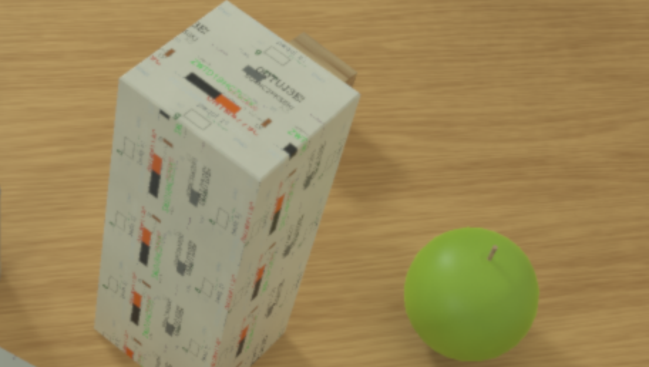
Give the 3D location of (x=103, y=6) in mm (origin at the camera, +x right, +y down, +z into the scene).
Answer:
(-135, -108, 797)

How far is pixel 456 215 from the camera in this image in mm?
748

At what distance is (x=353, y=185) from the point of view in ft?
2.452

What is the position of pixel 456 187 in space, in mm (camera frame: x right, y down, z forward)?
(78, 2, 762)

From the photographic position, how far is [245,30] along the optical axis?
542 millimetres

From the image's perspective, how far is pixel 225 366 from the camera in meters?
0.616

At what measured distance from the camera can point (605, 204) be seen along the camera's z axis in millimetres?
777

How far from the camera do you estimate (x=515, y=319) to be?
647mm

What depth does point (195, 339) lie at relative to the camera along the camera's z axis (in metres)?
0.596

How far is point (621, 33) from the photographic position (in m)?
0.877

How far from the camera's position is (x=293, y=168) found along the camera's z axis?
51.8cm
